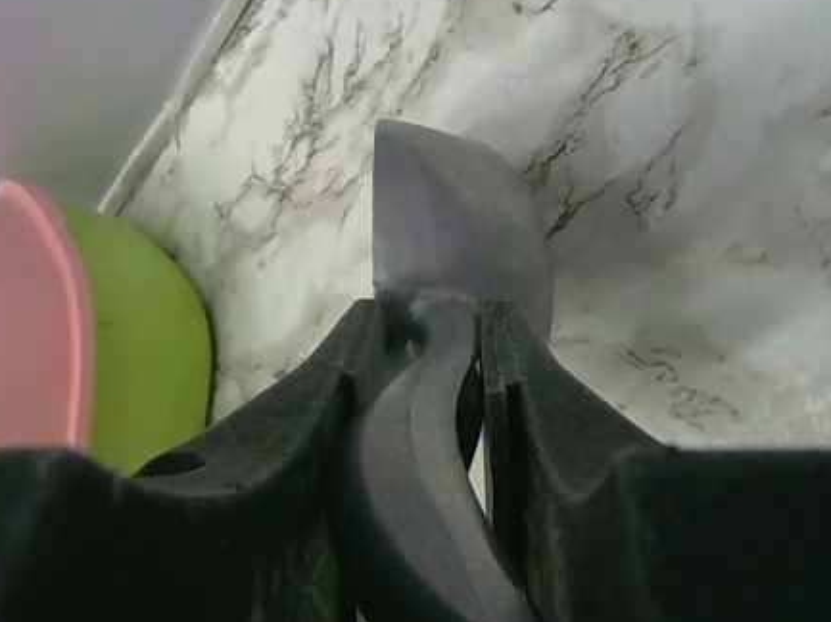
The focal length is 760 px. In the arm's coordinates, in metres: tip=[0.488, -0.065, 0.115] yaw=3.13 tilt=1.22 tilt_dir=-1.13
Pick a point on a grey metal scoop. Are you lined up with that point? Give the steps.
Grey metal scoop: pixel (459, 244)
Going straight down, the gripper lands at: (435, 313)
Error right in the image ~ -0.001 m
Error up in the image ~ 0.014 m
Image right, in the arm's axes = (cos(yaw), sin(yaw)) = (cos(3.13), sin(3.13)) = (-1.000, 0.012)
Image up, in the arm's axes = (-sin(yaw), cos(yaw)) = (-0.012, -1.000)
Move = error right * image right + error up * image up = -0.001 * (-1.000, 0.012) + 0.014 * (-0.012, -1.000) = (0.001, -0.014) m
Target = tip + move = (0.488, -0.065) + (0.001, -0.014) = (0.489, -0.079) m
Distance to move = sqrt(0.001**2 + (-0.014)**2) = 0.014 m
Lined up (within 0.02 m)? 0.014 < 0.02, so yes
